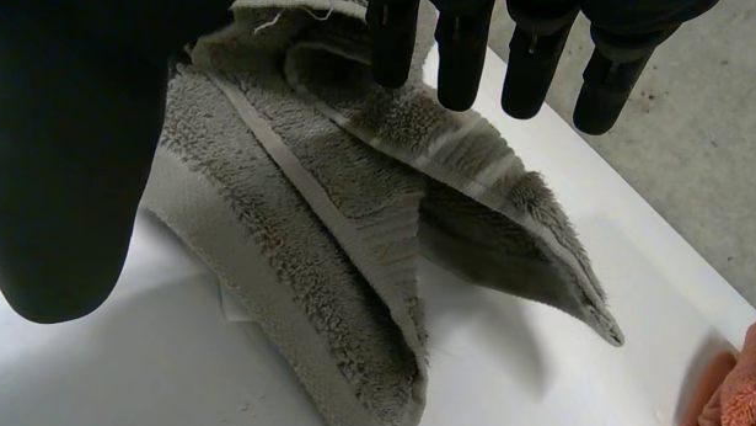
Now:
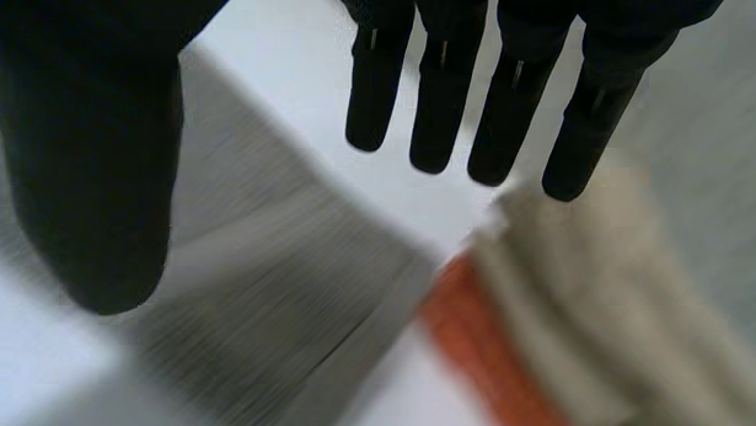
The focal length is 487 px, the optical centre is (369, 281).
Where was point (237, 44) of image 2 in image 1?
hidden
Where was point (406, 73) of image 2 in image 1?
[577, 138]
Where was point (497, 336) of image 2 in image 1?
out of view
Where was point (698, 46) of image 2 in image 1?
out of view
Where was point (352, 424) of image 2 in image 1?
out of view
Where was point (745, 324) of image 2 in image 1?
out of view
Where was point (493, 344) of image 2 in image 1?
out of view
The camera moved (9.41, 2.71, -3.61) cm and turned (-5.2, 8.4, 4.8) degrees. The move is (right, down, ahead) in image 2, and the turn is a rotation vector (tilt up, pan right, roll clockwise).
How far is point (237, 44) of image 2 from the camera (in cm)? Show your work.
Same point in image 1: hidden, so can't triangulate
Depth ≈ 38.9 cm
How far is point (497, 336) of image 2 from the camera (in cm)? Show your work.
Same point in image 1: out of view, so can't triangulate
Depth ≈ 27.5 cm
